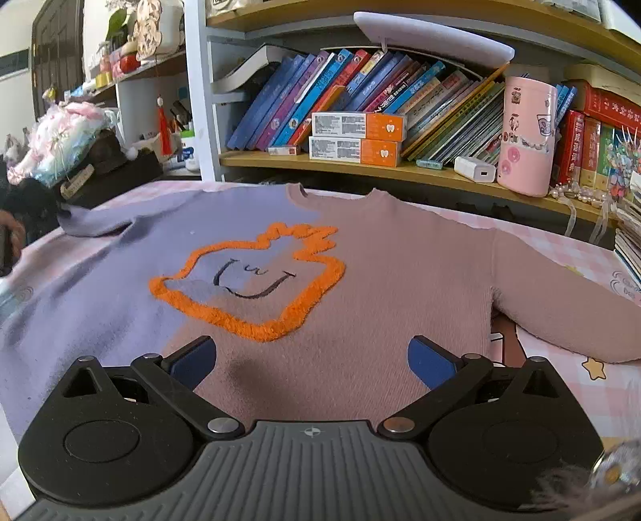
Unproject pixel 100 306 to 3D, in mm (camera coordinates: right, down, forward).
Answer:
(-175, 33, 203)

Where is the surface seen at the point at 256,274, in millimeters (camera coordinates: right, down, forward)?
(-46, 6, 247)

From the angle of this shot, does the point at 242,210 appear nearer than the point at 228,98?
Yes

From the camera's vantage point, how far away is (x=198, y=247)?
0.969 ft

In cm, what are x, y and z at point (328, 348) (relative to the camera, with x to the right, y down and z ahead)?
(1.0, 4.9, 17.7)

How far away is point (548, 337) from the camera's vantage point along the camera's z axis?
164 millimetres

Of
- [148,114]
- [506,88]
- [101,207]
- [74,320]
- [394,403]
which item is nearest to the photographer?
[394,403]

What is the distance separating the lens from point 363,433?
2.11 inches

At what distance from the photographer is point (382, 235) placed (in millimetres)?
297

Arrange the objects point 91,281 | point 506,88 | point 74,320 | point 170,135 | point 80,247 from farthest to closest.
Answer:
point 170,135 → point 80,247 → point 506,88 → point 91,281 → point 74,320

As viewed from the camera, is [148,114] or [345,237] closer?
[345,237]

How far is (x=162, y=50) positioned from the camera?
0.445 metres

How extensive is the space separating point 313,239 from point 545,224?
37.2 centimetres

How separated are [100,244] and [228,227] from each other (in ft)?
0.635

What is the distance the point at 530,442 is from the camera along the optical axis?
41 millimetres

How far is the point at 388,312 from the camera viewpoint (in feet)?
0.676

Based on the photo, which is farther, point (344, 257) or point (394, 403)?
point (344, 257)

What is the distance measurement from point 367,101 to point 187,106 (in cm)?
67.7

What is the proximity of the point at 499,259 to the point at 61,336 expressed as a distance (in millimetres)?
398

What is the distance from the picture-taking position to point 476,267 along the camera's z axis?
0.245 metres

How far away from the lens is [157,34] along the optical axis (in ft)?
1.318

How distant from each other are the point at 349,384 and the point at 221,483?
0.124m

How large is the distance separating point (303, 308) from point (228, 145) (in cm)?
50.0
